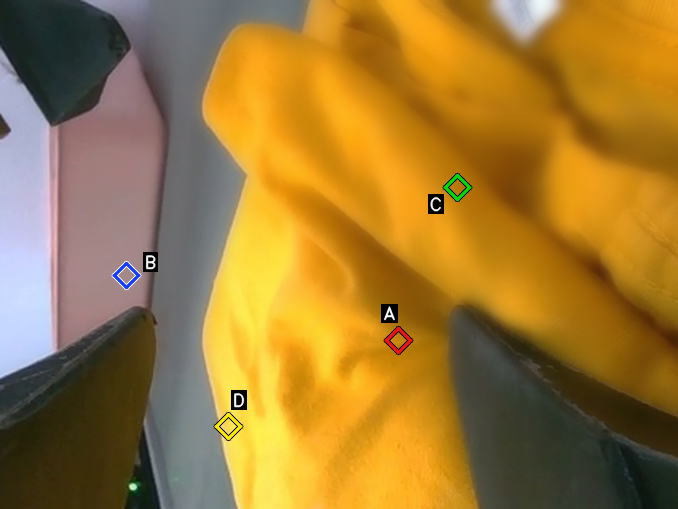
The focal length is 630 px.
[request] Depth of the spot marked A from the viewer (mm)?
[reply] 151 mm
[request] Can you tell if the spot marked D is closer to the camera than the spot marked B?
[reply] yes
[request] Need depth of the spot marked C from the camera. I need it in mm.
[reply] 127 mm
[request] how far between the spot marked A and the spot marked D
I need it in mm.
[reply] 135 mm
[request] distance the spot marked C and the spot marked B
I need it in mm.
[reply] 471 mm
